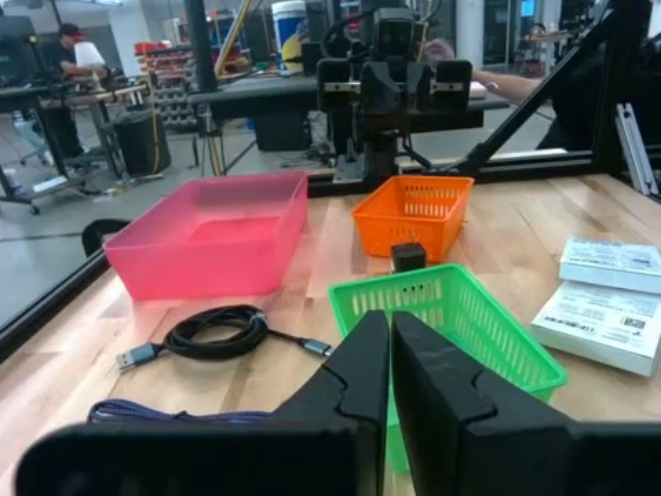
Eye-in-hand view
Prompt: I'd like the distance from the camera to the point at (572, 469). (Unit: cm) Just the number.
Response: 3.4

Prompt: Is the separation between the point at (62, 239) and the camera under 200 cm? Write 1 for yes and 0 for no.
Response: 0

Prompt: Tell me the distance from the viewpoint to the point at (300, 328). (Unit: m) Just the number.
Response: 0.344

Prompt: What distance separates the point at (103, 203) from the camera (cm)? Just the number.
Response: 292.0

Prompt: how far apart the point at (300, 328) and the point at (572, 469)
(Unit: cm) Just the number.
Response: 31.6

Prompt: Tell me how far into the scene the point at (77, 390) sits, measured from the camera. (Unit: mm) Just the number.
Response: 317

